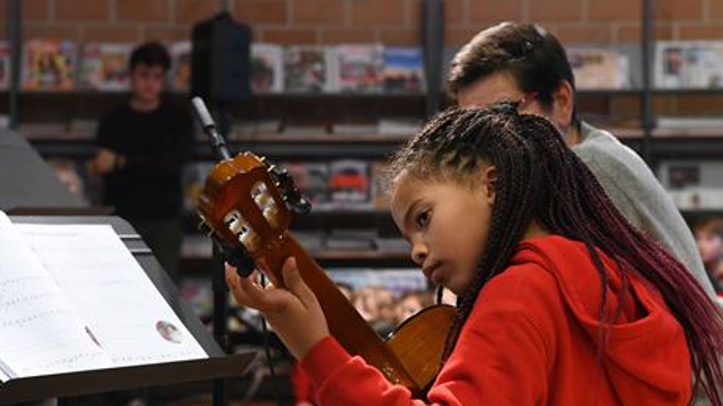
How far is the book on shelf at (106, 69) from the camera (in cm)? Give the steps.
Edges: (80, 66), (128, 66)
True size ≈ 24.0 cm
Size in pixels = 128 - 80 = 48 px
Focal length ≈ 1250 px
Distance = focal length × true size / size in pixels = 1250 × 24.0 / 48 = 625.0 cm
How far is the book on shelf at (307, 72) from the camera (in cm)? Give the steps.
Edges: (307, 45), (307, 93)
True size ≈ 23.8 cm
Size in pixels = 93 - 45 = 48 px
Distance = focal length × true size / size in pixels = 1250 × 23.8 / 48 = 619.8 cm
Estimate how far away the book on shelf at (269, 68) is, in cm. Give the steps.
Edges: (267, 43), (267, 93)
True size ≈ 24.7 cm
Size in pixels = 93 - 43 = 50 px
Distance = focal length × true size / size in pixels = 1250 × 24.7 / 50 = 617.5 cm
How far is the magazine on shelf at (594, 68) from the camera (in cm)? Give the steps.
Edges: (571, 68), (630, 68)
True size ≈ 29.0 cm
Size in pixels = 630 - 571 = 59 px
Distance = focal length × true size / size in pixels = 1250 × 29.0 / 59 = 614.4 cm
